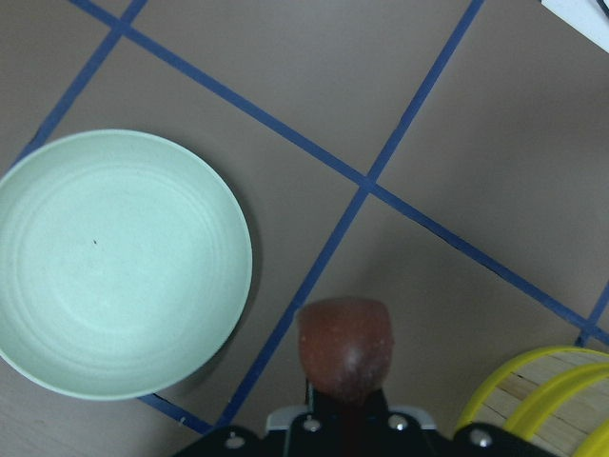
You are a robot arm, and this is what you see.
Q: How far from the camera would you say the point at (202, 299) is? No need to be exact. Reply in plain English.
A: Seen from the camera, the point at (202, 299) lies at a depth of 35 centimetres.
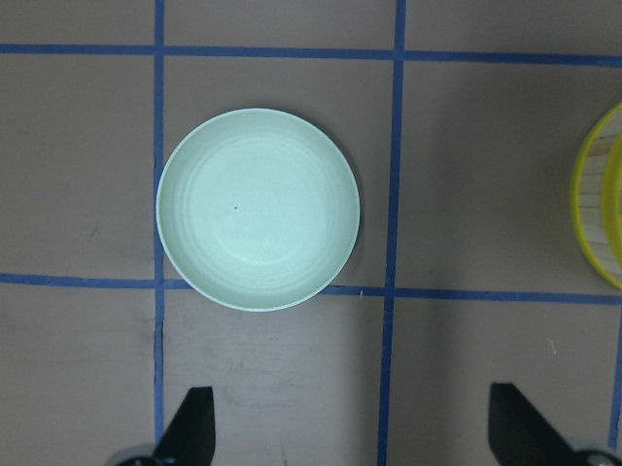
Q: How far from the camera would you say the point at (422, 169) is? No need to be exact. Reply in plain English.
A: Seen from the camera, the point at (422, 169) lies at a depth of 45 centimetres.
